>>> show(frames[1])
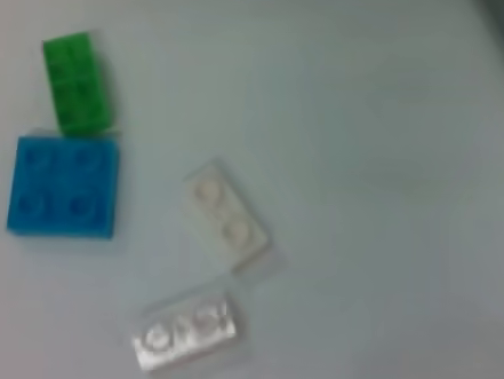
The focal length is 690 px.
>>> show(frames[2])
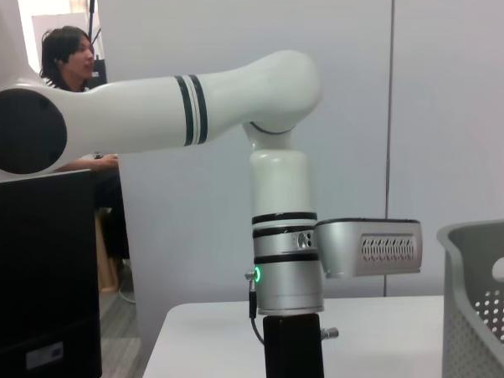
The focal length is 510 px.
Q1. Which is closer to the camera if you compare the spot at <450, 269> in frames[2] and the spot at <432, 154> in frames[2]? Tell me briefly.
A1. Going with the spot at <450, 269> in frames[2].

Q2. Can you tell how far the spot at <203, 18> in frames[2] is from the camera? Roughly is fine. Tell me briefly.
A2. Its depth is about 66 cm.

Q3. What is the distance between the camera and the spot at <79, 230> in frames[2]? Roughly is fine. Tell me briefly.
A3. 65 cm.

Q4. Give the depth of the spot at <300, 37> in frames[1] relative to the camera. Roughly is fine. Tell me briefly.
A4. 25 cm or so.

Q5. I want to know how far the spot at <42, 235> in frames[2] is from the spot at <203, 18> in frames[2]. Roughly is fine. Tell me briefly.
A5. It comes to 34 cm.

